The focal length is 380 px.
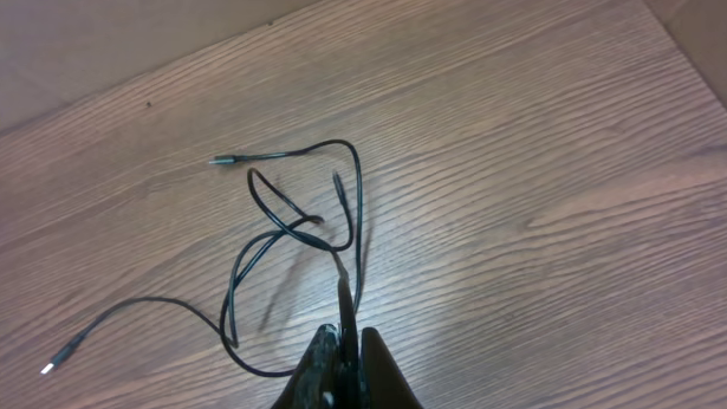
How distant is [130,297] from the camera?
0.44 m

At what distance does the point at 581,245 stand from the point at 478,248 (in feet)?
0.35

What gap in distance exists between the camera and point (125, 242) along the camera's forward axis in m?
0.46

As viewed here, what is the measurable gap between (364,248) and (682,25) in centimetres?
45.1

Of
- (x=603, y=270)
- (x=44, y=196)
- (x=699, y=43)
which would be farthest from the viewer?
(x=44, y=196)

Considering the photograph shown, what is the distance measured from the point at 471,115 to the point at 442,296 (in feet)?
0.70

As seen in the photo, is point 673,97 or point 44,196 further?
point 44,196

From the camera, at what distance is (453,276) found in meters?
0.41

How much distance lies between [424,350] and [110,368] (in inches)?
13.74

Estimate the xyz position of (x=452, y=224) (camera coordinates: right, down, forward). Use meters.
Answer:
(0.098, 0.022, 0.428)

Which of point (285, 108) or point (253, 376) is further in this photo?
point (285, 108)

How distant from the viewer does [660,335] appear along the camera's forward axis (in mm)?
382

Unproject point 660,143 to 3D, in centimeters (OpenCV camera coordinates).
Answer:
(33.2, -6.8, 43.1)

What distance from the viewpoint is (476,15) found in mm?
493

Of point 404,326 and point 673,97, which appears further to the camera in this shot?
point 673,97

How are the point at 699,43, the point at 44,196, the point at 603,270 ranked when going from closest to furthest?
the point at 603,270 → the point at 699,43 → the point at 44,196

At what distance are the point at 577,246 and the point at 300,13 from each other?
1.479 feet

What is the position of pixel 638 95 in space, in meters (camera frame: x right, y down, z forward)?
(0.320, -0.127, 0.447)

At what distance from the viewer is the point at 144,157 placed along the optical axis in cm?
48.4

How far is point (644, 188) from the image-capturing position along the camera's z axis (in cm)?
42.0

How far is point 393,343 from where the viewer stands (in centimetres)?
40.1

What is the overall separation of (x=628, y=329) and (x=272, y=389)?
369mm

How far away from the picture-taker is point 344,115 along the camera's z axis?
474 mm
